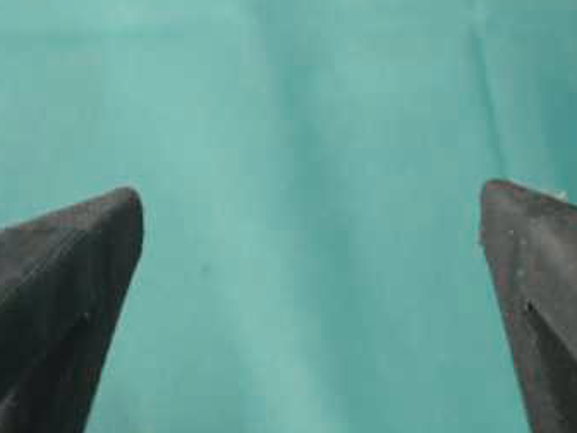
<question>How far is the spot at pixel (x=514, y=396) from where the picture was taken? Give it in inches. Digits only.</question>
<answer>16.2</answer>
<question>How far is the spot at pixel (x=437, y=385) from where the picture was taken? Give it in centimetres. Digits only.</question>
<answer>41.1</answer>
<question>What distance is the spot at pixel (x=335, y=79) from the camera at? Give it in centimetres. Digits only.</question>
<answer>45.5</answer>
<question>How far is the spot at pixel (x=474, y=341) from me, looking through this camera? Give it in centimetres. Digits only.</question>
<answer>41.8</answer>
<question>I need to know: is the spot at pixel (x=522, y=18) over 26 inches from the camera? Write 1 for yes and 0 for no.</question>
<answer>0</answer>
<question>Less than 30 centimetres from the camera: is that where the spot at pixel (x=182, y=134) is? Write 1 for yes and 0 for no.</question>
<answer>0</answer>
